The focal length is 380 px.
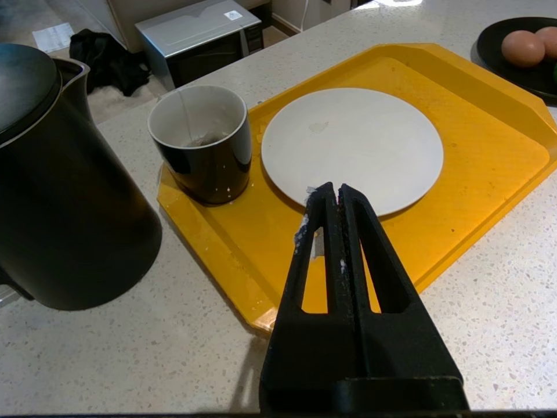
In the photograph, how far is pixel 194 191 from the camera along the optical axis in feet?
1.25

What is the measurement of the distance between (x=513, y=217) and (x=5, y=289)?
50.1 centimetres

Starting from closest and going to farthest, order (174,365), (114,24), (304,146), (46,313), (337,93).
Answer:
(174,365)
(46,313)
(304,146)
(337,93)
(114,24)

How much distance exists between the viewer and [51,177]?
0.842 feet

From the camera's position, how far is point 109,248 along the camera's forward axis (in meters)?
0.33

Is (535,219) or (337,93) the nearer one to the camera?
(535,219)

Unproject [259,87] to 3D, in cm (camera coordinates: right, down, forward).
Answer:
(-2.6, -17.0, 52.9)

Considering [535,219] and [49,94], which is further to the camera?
[535,219]

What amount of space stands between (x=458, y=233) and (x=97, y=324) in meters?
0.35

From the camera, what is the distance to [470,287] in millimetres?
336

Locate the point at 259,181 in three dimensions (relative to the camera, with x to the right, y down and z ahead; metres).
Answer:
(-0.020, -0.031, 0.423)

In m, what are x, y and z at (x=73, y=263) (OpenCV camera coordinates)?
(-0.162, 0.043, 0.309)

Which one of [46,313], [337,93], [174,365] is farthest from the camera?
[337,93]

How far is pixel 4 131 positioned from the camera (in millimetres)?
221

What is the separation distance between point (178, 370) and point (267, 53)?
1.501ft

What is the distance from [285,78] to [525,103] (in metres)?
0.31

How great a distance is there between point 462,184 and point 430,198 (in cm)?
4.3

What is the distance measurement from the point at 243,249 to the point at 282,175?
9.2cm

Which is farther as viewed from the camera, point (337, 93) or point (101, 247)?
point (337, 93)

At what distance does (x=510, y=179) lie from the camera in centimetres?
40.3

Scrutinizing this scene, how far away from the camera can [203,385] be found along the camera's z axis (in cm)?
30.5

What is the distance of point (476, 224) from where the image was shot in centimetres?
37.2

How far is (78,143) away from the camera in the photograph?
0.878ft
